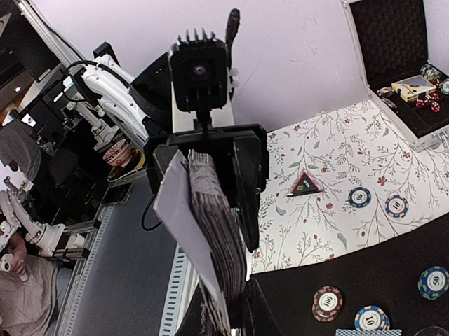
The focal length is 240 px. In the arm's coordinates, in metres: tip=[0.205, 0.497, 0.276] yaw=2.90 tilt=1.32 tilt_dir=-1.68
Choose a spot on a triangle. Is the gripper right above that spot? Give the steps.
Triangle: at (304, 185)
Spot straight below the gripper: (320, 335)
Gap right in the picture ≈ 0.031 m (measured parallel to the ground, though from here the point appears left of the landing spot)
Gap up in the picture ≈ 0.258 m
Picture right, in the arm's axes = (cos(yaw), sin(yaw)) = (cos(2.90), sin(2.90)) = (-0.971, 0.239)
Picture up, in the arm's axes = (-sin(yaw), cos(yaw)) = (-0.239, -0.971)
Move = gap right × picture right + gap up × picture up = 0.031 × (-0.971, 0.239) + 0.258 × (-0.239, -0.971) = (-0.092, -0.243) m
Goal = tip + move = (0.205, 0.497) + (-0.092, -0.243) = (0.113, 0.254) m
Length of the move = √((-0.092)² + (-0.243)²) = 0.260 m
Lined up (within 0.02 m)? 0.260 ≥ 0.02, so no
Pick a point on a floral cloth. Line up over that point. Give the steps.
Floral cloth: at (349, 147)
Spot straight below the gripper: (320, 335)
Gap right in the picture ≈ 0.144 m
Gap up in the picture ≈ 0.309 m
Picture right, in the arm's axes = (cos(yaw), sin(yaw)) = (cos(2.90), sin(2.90)) = (-0.971, 0.239)
Picture up, in the arm's axes = (-sin(yaw), cos(yaw)) = (-0.239, -0.971)
Move = gap right × picture right + gap up × picture up = 0.144 × (-0.971, 0.239) + 0.309 × (-0.239, -0.971) = (-0.214, -0.266) m
Goal = tip + move = (0.205, 0.497) + (-0.214, -0.266) = (-0.009, 0.231) m
Length of the move = √((-0.214)² + (-0.266)²) = 0.341 m
Lined up before the move (within 0.02 m)? 0.341 ≥ 0.02, so no
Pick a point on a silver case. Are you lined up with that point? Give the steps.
Silver case: at (431, 140)
Spot straight below the gripper: (320, 335)
Gap right in the picture ≈ 0.288 m
Gap up in the picture ≈ 0.227 m
Picture right, in the arm's axes = (cos(yaw), sin(yaw)) = (cos(2.90), sin(2.90)) = (-0.971, 0.239)
Picture up, in the arm's axes = (-sin(yaw), cos(yaw)) = (-0.239, -0.971)
Move = gap right × picture right + gap up × picture up = 0.288 × (-0.971, 0.239) + 0.227 × (-0.239, -0.971) = (-0.334, -0.152) m
Goal = tip + move = (0.205, 0.497) + (-0.334, -0.152) = (-0.129, 0.345) m
Length of the move = √((-0.334)² + (-0.152)²) = 0.367 m
Lined up (within 0.02 m)? 0.367 ≥ 0.02, so no
